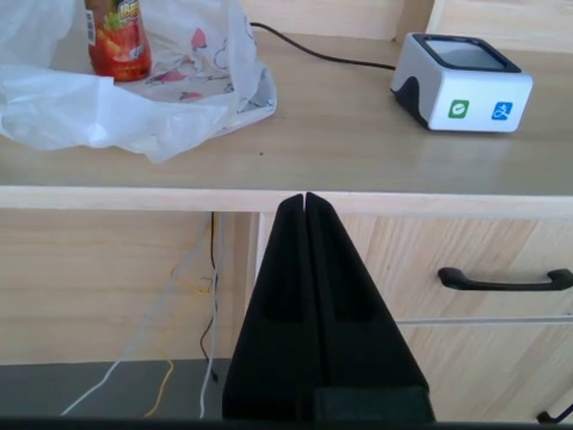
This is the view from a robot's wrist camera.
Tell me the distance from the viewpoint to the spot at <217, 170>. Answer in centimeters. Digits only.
28.4
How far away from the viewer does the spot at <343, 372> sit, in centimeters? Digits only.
6.4
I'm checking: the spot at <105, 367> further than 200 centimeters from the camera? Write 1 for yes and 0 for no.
0
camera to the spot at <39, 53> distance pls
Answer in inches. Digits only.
14.2
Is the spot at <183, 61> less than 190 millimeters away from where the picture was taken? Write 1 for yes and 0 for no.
0
